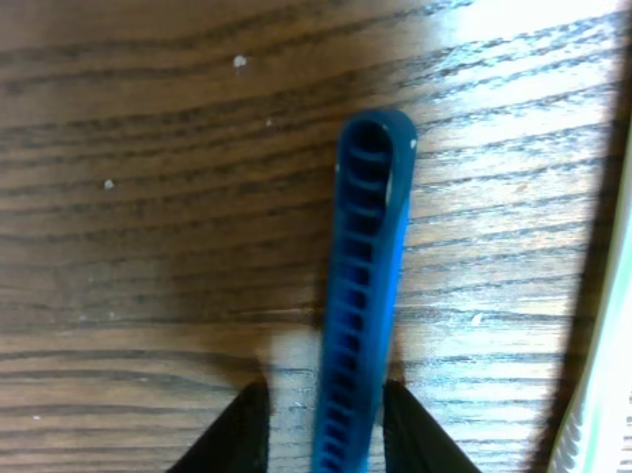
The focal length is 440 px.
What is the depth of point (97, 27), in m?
0.068
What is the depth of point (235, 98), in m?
0.071
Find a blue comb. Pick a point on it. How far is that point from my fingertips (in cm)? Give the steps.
Where the fingertips would meet: pixel (324, 402), depth ≈ 9.5 cm
Blue comb: pixel (377, 137), depth ≈ 7.1 cm
Forward = object depth - fingertip depth = 7.1 - 9.5 = -2.4 cm
Right of the fingertips ≈ 0.9 cm
Down from the fingertips ≈ -5.1 cm
Distance = √(forward² + right² + down²) = √((-2.4)² + 0.9² + (-5.1)²) = 5.7 cm
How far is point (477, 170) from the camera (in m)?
0.075
